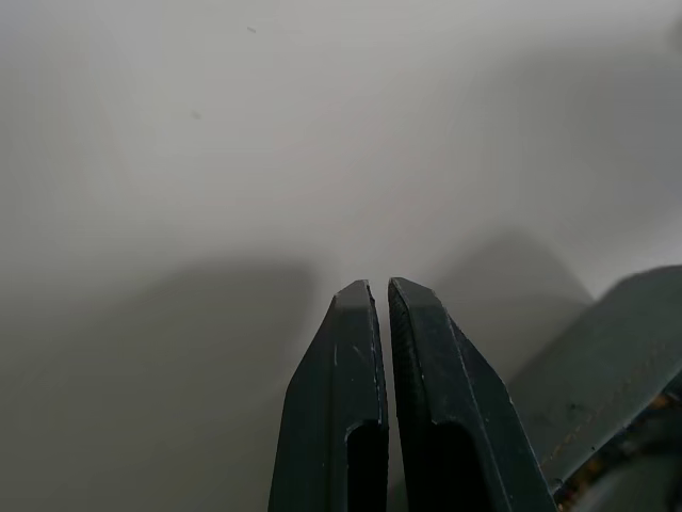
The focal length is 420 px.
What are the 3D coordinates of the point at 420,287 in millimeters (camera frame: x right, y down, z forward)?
(16, 6, 87)

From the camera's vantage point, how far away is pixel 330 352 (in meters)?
0.07

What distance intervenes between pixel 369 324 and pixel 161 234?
6.6 centimetres

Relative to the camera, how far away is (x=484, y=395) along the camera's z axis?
0.208ft

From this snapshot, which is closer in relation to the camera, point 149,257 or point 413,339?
point 413,339

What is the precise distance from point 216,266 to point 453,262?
7.1 centimetres

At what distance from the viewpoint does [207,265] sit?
0.364 ft

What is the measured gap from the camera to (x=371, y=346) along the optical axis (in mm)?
70

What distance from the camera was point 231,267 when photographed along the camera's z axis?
0.11 metres

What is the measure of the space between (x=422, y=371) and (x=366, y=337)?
0.037 ft

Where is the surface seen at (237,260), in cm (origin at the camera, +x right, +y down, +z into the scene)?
(-2.8, 0.1, 11.3)

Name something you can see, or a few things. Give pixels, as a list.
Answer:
- case [607,373]

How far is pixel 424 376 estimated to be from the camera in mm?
65

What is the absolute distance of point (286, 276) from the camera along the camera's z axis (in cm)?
11.6

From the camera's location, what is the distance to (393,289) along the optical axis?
0.09 m

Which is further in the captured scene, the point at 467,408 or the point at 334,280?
the point at 334,280

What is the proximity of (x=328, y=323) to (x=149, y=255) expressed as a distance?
2.26 inches
